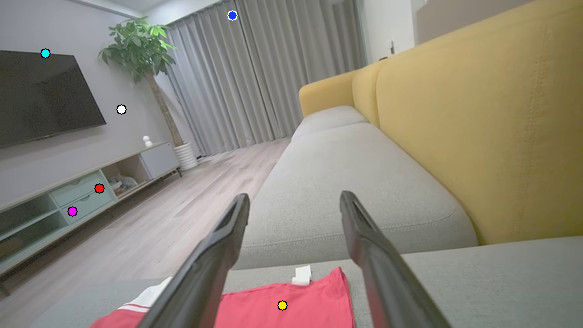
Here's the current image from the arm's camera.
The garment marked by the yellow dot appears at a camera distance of 0.3 meters.
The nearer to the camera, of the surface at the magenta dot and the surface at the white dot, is the surface at the magenta dot.
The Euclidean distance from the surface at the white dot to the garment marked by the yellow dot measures 3.2 meters.
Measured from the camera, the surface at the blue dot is 3.0 meters away.
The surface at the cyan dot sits 1.8 meters from the camera.
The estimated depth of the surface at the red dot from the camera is 1.9 meters.
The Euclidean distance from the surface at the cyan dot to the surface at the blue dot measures 2.1 meters.
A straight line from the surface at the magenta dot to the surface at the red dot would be 0.3 meters long.
